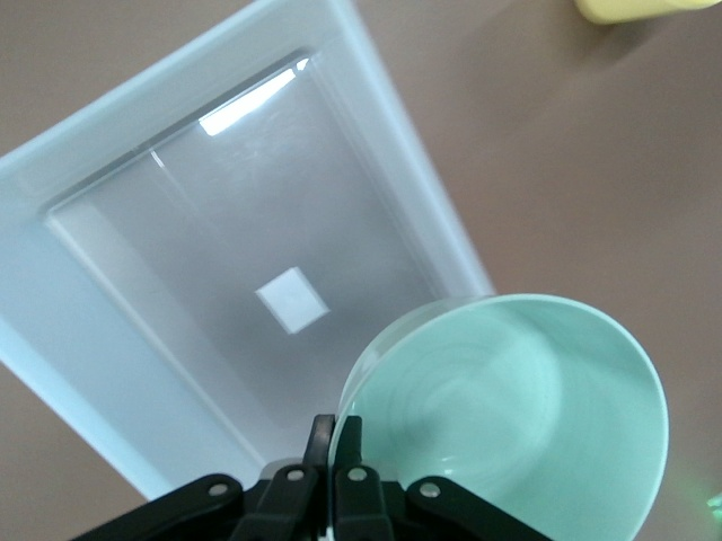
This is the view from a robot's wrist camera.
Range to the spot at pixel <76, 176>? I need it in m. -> 0.292
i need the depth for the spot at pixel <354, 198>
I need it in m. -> 0.327
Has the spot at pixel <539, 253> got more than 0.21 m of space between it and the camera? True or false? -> True.
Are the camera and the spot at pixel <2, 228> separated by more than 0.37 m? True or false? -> False.
